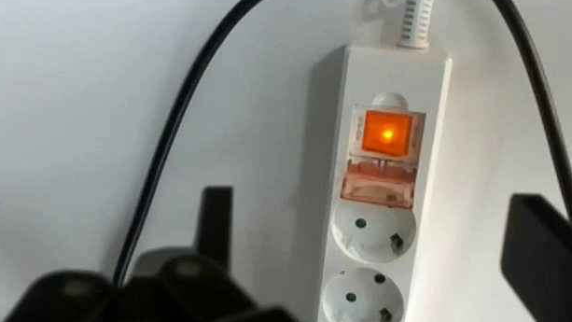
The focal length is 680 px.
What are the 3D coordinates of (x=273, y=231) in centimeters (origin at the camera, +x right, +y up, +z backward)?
(-0.7, -4.0, -38.9)

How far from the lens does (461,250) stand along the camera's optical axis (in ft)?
1.21

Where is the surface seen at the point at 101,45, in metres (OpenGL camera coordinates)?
(-0.104, 0.065, -0.379)

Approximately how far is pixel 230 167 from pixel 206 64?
0.06 meters

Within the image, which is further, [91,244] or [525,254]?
[91,244]

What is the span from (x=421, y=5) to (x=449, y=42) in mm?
25

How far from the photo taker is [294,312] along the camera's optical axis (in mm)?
399

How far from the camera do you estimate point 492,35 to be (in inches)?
13.27

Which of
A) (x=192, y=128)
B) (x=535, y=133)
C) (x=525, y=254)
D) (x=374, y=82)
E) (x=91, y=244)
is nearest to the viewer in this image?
(x=525, y=254)

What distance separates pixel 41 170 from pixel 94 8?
10.6cm

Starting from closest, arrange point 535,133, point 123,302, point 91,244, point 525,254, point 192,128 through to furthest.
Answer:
point 123,302 < point 525,254 < point 535,133 < point 192,128 < point 91,244

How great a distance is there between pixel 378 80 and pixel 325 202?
8.6 centimetres

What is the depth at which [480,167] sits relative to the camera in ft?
1.17

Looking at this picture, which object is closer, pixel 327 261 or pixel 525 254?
pixel 525 254

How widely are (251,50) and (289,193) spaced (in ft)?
0.27

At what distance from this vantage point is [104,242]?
41.3cm

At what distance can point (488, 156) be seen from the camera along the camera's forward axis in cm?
35.3

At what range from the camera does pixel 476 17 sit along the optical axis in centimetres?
33.6

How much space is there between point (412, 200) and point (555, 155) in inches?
2.66

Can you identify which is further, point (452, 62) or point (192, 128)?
point (192, 128)

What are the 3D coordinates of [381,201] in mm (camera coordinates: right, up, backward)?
(45, -19, -333)

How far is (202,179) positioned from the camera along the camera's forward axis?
38.9cm

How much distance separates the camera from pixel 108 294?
4.47 inches
